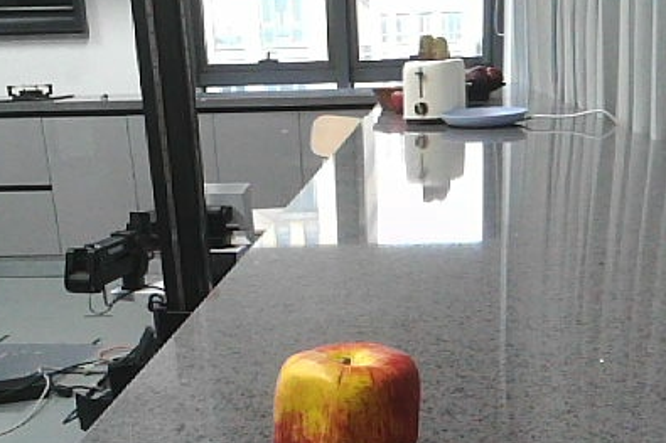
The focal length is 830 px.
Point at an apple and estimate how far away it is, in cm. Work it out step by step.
Position in the image: (348, 405)
Edge pixels: (273, 416), (418, 416)
Apparent size = 418 - 273 = 145 px
True size ~ 6.6 cm
Depth = focal length * true size / apparent size = 830 * 6.6 / 145 = 37.8 cm
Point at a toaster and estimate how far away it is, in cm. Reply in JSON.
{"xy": [434, 88], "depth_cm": 226.9}
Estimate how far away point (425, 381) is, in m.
0.527
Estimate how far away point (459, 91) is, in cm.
233.1
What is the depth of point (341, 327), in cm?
63.7
